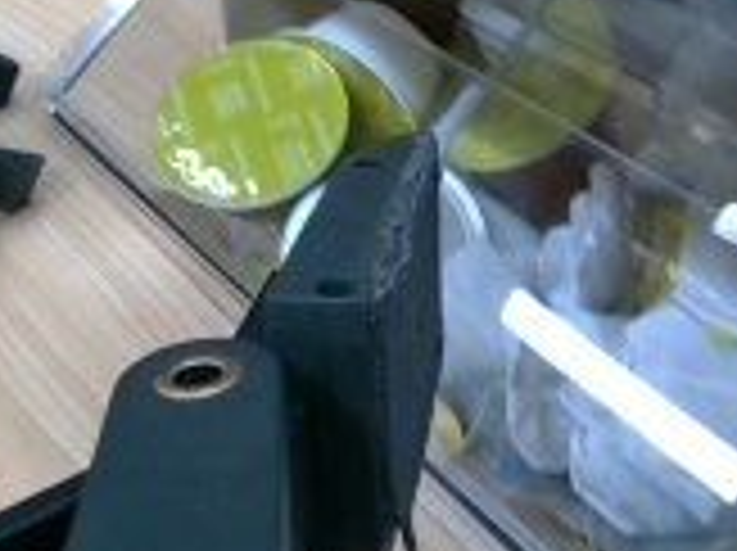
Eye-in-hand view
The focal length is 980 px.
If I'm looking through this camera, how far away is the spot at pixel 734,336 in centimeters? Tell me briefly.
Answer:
Looks like 19.8 cm.
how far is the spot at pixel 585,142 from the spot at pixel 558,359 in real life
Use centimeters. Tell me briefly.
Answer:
Estimated: 5.7 cm.
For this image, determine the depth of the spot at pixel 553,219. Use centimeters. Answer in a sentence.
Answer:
The camera is 23.4 cm from the spot at pixel 553,219.
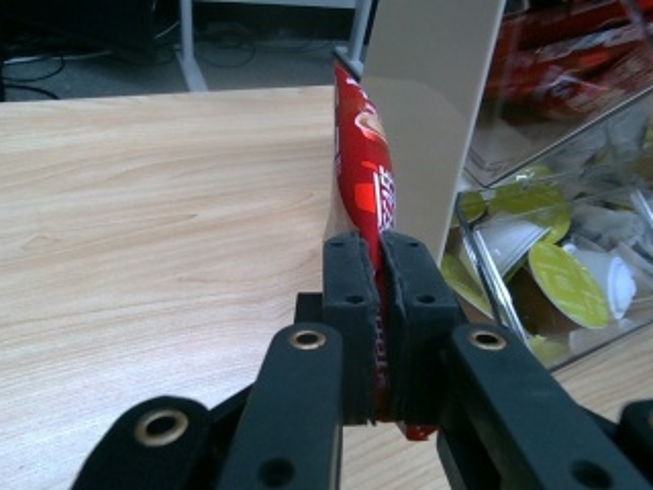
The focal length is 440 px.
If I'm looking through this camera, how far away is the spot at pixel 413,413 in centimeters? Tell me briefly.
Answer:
Looks like 8.1 cm.
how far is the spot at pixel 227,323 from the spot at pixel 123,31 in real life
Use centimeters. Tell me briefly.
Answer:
Estimated: 144.7 cm.
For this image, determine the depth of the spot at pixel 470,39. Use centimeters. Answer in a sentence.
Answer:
The camera is 17.1 cm from the spot at pixel 470,39.
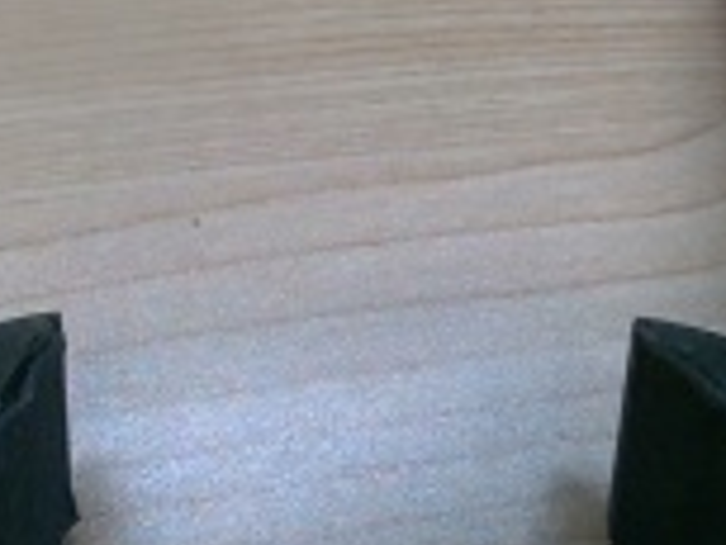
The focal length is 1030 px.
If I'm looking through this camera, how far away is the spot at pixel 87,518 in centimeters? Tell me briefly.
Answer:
Looks like 10.4 cm.
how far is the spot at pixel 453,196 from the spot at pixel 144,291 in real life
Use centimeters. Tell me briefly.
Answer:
Estimated: 4.1 cm.
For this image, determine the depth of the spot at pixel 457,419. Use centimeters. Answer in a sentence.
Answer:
The camera is 11.6 cm from the spot at pixel 457,419.
